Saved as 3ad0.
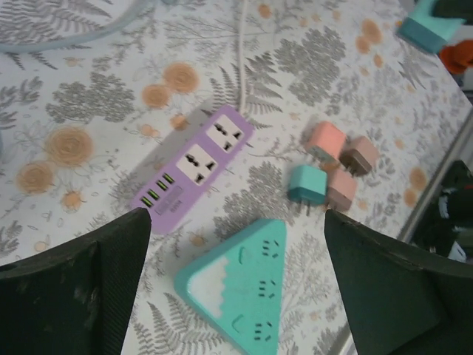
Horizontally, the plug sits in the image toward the right.
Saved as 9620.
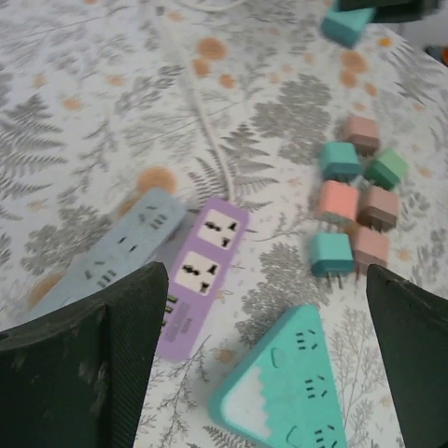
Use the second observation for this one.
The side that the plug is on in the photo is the right.
